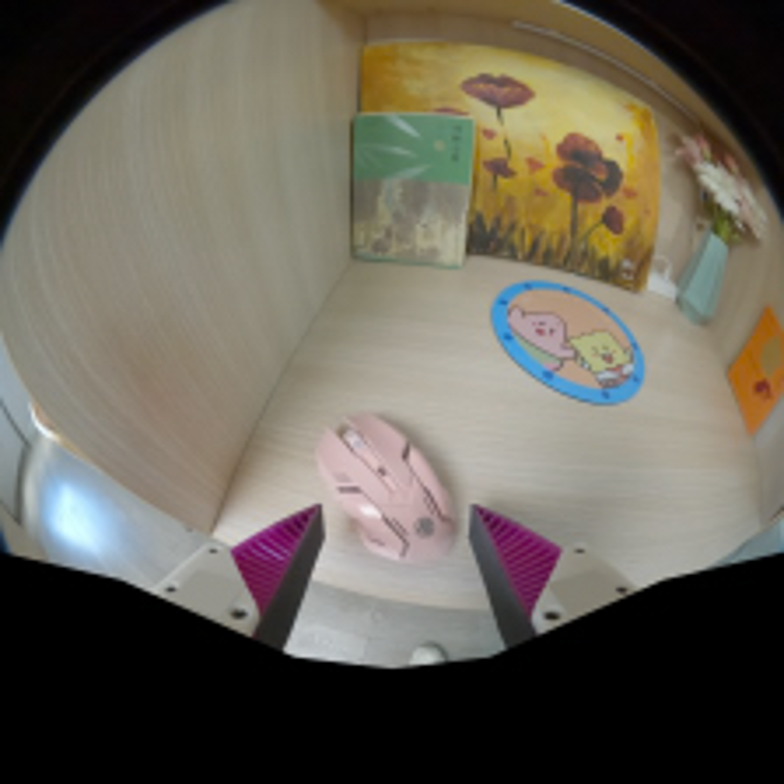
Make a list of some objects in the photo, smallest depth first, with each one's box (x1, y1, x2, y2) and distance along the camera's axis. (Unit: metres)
- pink computer mouse: [315, 413, 455, 564], 0.187 m
- round blue cartoon coaster: [490, 280, 644, 406], 0.315 m
- green book: [354, 112, 476, 266], 0.334 m

